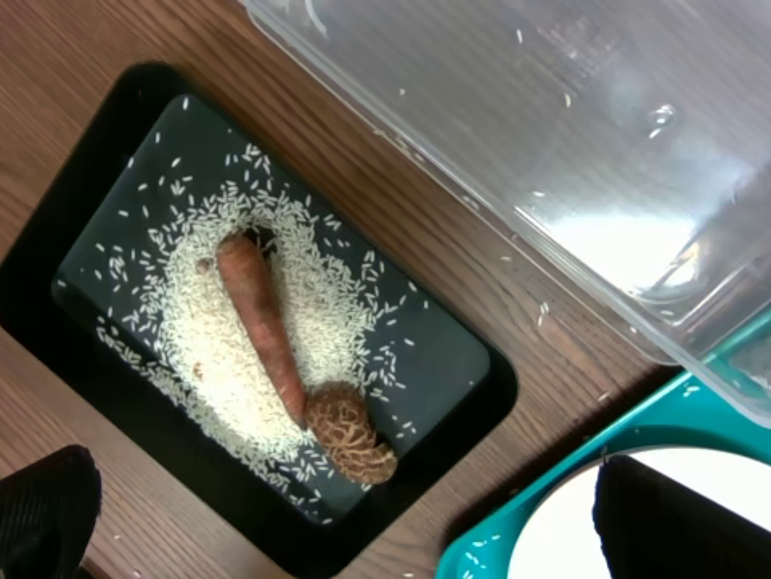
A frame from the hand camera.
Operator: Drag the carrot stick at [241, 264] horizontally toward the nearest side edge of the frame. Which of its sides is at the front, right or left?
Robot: left
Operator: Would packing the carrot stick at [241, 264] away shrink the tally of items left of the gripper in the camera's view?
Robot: yes
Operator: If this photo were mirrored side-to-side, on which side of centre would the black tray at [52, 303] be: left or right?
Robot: right
